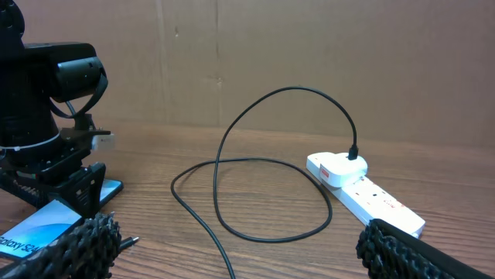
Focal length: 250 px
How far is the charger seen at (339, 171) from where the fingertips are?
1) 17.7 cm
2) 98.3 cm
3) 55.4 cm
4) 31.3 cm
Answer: 4)
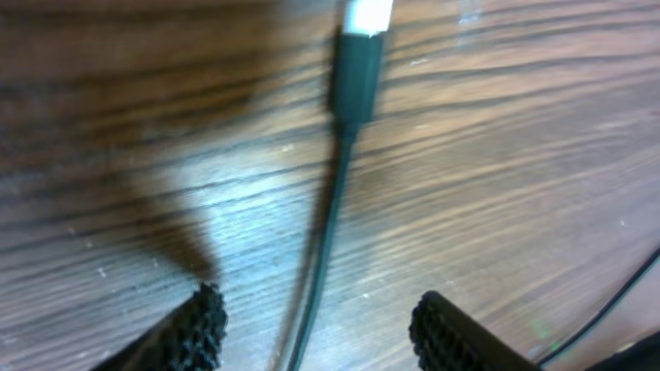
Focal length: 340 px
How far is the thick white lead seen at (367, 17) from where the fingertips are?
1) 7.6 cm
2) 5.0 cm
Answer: 1)
